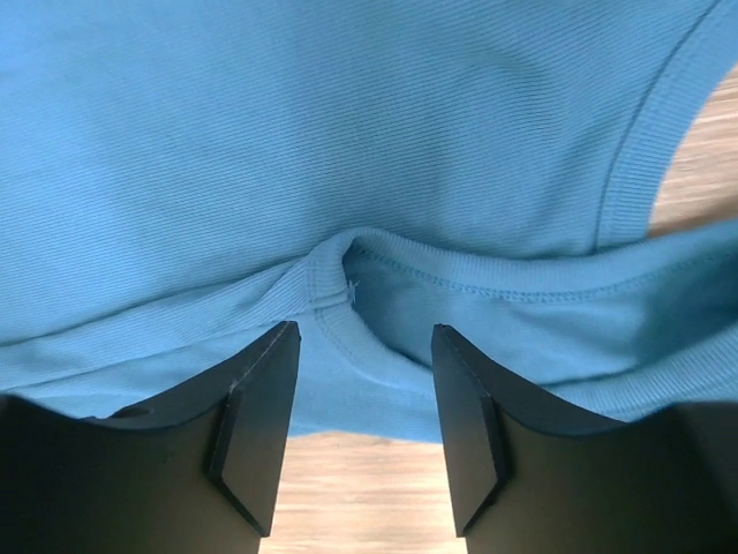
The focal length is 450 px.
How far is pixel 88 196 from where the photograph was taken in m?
0.210

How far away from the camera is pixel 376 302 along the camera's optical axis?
20.2cm

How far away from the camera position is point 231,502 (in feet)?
0.267

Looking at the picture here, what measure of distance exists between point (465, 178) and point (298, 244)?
0.077 metres

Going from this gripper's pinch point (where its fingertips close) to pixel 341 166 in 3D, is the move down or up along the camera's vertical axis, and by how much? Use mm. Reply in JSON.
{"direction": "up", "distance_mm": 63}

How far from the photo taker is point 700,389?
0.171m

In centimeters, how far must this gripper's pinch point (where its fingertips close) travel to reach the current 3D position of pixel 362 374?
6.7

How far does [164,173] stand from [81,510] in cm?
18.0

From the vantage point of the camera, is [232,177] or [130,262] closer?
[232,177]

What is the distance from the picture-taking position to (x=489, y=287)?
0.633 ft

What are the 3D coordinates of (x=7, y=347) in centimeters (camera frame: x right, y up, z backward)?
(-20.4, -4.0, -25.0)

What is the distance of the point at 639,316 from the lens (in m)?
0.185

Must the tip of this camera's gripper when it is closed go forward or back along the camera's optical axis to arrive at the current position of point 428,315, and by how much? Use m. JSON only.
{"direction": "forward", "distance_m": 0.052}

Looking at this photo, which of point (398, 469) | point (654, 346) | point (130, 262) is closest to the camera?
point (654, 346)

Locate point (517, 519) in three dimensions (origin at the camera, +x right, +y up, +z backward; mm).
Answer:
(23, -37, -69)

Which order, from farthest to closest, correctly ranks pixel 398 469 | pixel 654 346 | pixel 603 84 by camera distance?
1. pixel 398 469
2. pixel 654 346
3. pixel 603 84

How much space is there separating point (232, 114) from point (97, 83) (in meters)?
0.061

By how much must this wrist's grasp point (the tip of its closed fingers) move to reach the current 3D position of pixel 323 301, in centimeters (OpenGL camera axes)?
(-1.8, 0.7, -4.8)

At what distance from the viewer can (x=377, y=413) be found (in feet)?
0.727

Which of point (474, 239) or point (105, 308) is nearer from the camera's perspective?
point (474, 239)

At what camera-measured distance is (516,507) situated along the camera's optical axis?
66 mm

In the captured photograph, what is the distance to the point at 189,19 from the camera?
0.570ft

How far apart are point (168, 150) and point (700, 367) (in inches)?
9.11

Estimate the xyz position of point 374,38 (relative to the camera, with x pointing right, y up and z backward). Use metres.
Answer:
(0.001, 0.088, -0.166)

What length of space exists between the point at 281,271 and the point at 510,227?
10.1 cm

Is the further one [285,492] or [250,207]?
[285,492]

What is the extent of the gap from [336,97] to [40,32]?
128mm
